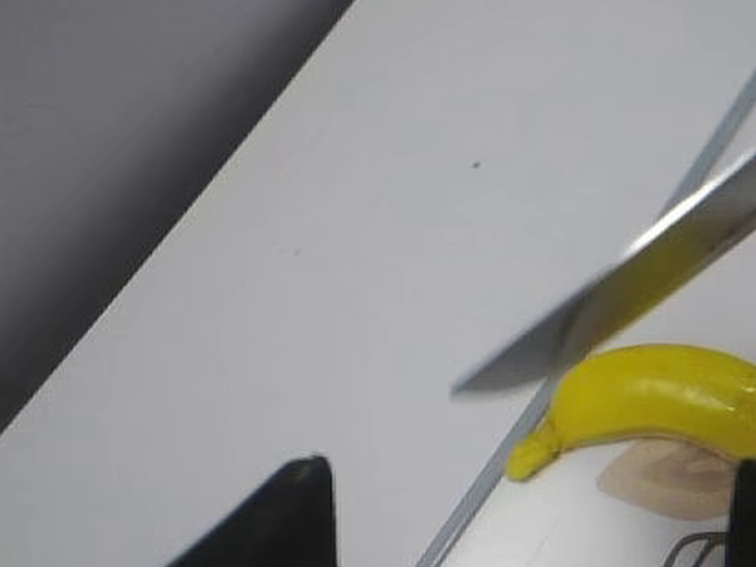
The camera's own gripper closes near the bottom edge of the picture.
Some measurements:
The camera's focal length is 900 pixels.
Q1. After going 20 in forward, am I still short of the banana at (692, 393)? Reply YES or NO.
A1. NO

Q2. Please say if the banana at (692, 393) is on the left or right of the tool.
A2. Right

